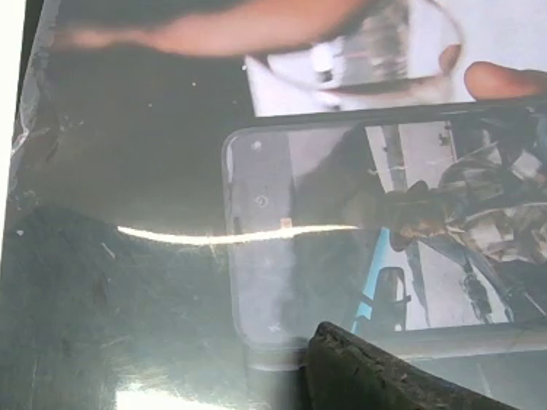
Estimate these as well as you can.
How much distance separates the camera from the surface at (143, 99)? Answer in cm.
From the viewpoint of this photo, the surface at (143, 99) is 17.9 cm away.
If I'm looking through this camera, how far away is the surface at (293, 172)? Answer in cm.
The estimated depth of the surface at (293, 172) from the camera is 17.8 cm.
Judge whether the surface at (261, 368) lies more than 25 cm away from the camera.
Nope.
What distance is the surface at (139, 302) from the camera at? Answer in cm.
The distance from the camera to the surface at (139, 302) is 15.3 cm.
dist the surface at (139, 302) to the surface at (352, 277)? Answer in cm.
A straight line from the surface at (139, 302) to the surface at (352, 277) would be 5.4 cm long.
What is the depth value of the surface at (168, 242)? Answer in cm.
In camera coordinates, the surface at (168, 242) has a depth of 16.1 cm.
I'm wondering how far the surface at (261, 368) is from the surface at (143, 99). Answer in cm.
In the real scene, the surface at (143, 99) and the surface at (261, 368) are separated by 8.1 cm, point to point.
